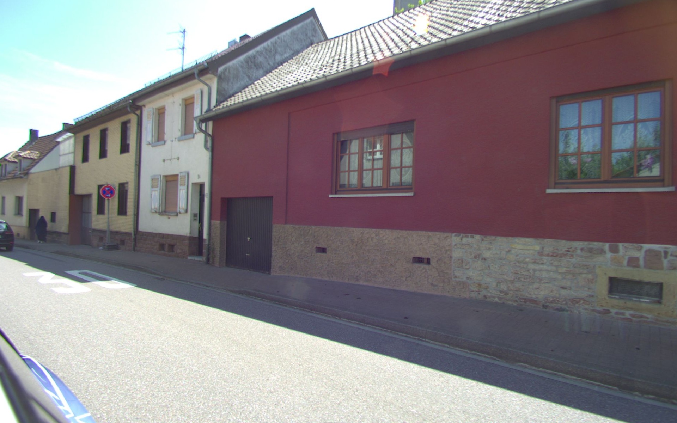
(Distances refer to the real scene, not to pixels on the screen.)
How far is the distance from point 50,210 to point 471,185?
82.1ft

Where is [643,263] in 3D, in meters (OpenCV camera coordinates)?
(4.27, 0.71, 4.84)

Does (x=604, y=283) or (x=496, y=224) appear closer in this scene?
(x=604, y=283)

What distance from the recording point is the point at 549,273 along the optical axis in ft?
18.1

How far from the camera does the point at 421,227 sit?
22.7 feet

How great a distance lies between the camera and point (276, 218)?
946 centimetres

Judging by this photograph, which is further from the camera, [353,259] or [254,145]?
[254,145]

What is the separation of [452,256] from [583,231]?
6.67 feet

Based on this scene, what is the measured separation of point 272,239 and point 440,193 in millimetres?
5090

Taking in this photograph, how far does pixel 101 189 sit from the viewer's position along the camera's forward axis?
17.9 meters

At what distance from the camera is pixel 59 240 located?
68.1 feet

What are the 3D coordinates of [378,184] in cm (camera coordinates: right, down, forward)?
(105, -57, 811)

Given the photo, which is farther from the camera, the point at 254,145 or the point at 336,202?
the point at 254,145

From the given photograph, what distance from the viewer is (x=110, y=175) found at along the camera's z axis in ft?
54.2

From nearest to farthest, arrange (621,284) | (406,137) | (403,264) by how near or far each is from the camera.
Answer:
(621,284)
(403,264)
(406,137)

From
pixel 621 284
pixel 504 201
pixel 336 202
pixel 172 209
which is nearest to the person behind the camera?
pixel 621 284

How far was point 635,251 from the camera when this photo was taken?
490cm

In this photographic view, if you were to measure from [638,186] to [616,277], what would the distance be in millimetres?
1291

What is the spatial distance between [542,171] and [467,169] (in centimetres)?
119

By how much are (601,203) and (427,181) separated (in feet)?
8.99

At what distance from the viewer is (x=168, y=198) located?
44.9ft

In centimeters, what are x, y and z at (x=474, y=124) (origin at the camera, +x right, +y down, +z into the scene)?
(254, -149, 633)

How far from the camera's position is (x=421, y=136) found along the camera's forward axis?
22.9 feet
